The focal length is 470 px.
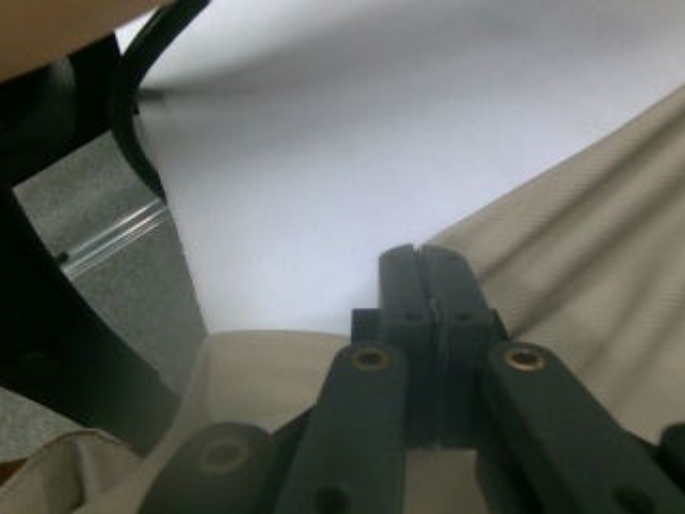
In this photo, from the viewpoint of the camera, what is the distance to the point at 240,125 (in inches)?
7.51

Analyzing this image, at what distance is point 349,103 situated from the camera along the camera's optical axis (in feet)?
0.587

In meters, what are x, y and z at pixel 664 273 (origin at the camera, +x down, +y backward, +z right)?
(0.004, -0.108, 0.079)

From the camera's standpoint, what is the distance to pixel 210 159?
0.610ft

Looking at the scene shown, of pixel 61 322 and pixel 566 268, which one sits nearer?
pixel 566 268

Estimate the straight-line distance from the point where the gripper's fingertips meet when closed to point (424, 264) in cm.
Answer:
0.7

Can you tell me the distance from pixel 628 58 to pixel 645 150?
4.6cm

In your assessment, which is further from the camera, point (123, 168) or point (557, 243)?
point (123, 168)

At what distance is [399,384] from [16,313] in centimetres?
25.5

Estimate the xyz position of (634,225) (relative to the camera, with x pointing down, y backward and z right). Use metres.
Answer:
(-0.008, -0.117, 0.077)

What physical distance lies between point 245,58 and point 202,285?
11.1 centimetres

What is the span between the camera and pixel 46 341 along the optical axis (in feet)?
0.885

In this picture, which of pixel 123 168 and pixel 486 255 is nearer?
pixel 486 255

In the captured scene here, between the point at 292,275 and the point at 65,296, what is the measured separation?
0.174 metres

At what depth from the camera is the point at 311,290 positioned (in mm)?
144

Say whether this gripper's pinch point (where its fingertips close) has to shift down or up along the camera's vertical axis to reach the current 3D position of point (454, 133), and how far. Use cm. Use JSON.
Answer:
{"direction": "up", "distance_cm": 4.9}

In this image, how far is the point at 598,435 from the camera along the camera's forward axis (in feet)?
0.174

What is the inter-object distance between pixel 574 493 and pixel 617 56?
16.1cm

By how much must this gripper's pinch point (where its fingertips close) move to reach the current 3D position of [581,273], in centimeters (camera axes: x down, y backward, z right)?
(-0.2, -0.2, 4.4)

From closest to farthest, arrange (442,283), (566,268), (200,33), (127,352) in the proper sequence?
(442,283), (566,268), (200,33), (127,352)

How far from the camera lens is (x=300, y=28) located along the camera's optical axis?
210 mm

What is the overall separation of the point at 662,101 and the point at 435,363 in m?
0.122

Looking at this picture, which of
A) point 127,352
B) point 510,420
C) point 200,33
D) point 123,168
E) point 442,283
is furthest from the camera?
point 123,168

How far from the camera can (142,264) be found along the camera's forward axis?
122.1cm

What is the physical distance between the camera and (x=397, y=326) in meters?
0.079

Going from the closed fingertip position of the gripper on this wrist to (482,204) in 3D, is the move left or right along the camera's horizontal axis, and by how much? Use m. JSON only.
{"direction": "right", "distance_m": 0.024}

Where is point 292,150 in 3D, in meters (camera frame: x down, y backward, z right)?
(-0.040, -0.176, -0.018)
